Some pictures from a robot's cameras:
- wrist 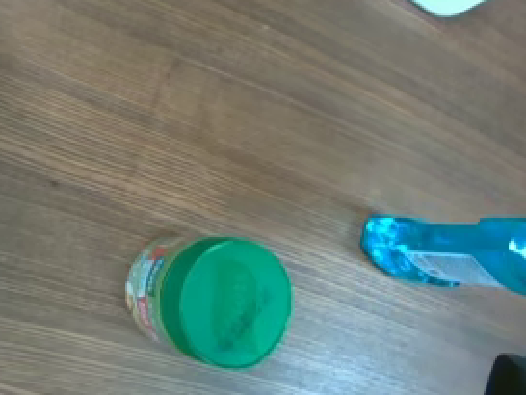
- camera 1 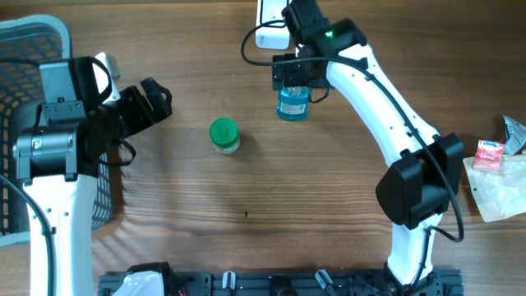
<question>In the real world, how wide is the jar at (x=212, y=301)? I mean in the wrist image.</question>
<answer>62 mm</answer>
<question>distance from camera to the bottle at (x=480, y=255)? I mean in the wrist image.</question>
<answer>347 mm</answer>
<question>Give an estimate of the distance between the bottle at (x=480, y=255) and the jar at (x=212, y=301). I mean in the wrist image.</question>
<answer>157 mm</answer>
